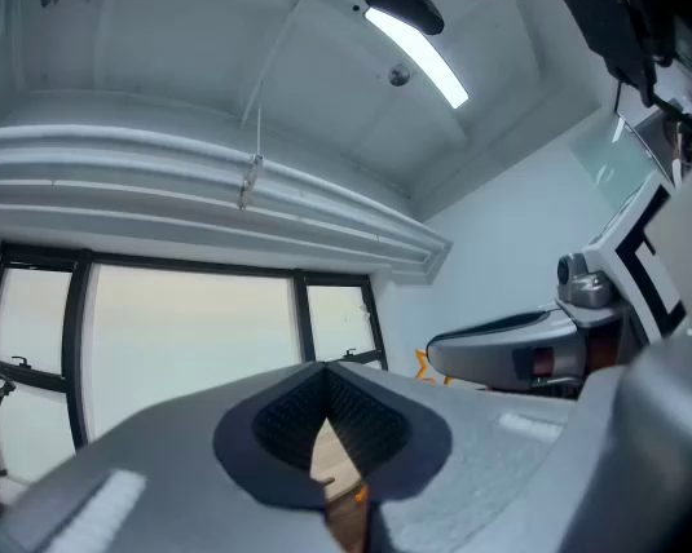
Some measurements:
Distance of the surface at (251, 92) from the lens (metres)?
Approximately 1.144 m.
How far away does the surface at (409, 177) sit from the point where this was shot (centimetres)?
Approximately 266.7 cm.
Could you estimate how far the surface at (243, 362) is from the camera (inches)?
Approximately 47.3 in.
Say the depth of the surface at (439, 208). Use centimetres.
Approximately 254.9 cm.
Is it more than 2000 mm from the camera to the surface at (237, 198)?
No.
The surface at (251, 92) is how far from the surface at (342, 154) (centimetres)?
Approximately 119.0 cm.
